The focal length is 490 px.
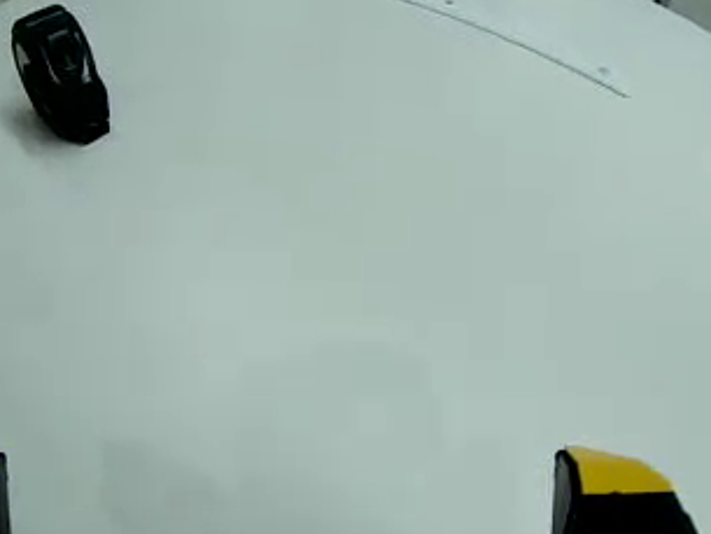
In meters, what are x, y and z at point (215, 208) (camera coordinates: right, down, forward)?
(-0.080, -0.033, 0.273)

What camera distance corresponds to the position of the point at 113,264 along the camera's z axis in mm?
239

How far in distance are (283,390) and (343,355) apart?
0.107 feet

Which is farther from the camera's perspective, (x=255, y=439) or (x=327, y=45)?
(x=327, y=45)

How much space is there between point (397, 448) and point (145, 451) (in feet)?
0.343

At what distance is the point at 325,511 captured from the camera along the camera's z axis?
0.581 ft

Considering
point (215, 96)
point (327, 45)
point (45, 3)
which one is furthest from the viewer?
point (45, 3)

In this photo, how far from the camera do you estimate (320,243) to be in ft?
0.870

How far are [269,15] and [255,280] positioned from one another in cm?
34.7

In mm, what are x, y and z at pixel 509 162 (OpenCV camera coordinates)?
(111, -72, 335)

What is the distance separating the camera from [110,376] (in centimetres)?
19.9

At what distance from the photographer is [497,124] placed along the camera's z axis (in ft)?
1.196

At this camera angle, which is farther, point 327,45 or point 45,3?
point 45,3

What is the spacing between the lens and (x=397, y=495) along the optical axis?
185mm

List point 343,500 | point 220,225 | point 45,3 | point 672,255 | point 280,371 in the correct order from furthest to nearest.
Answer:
1. point 45,3
2. point 672,255
3. point 220,225
4. point 280,371
5. point 343,500

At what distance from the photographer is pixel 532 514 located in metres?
0.183

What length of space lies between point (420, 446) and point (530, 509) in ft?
0.189

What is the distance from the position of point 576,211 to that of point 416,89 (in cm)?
16.4

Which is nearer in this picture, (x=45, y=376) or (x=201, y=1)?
(x=45, y=376)

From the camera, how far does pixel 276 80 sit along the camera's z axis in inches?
14.60

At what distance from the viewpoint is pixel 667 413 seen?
0.219 m

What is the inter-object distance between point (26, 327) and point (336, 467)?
0.164 m

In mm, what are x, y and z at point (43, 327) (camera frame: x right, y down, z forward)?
(-152, 33, 207)
